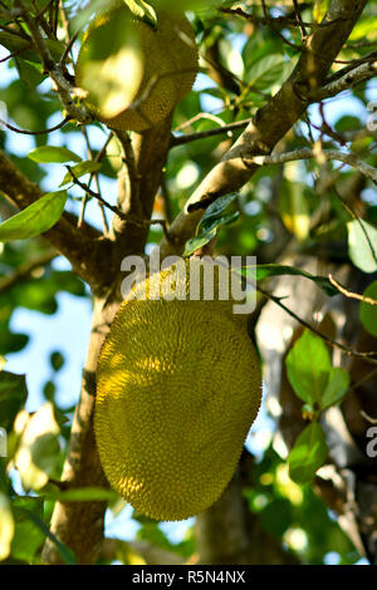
Give the depth of the green jackfruit at pixel x=175, y=399 relative to the camera.
Answer:
5.6 feet.
Would you say the spot at x=89, y=89 sits under 3 feet away from the camera?
Answer:
No.
What's the range from the camera to the spot at x=132, y=389?
Answer:
5.7 feet.
What is the distance between the spot at x=117, y=365 and the spot at x=204, y=389, measured point to point?
Answer:
0.5 feet.
depth of the spot at x=117, y=365
Answer:
5.8 feet.
How much distance separates the camera from the spot at x=204, y=389?
Answer:
5.6 feet.
In three-dimensional space, how far apart are the spot at x=89, y=89 and the green jackfruit at pixel x=175, y=399?
Answer:
1.6 feet.
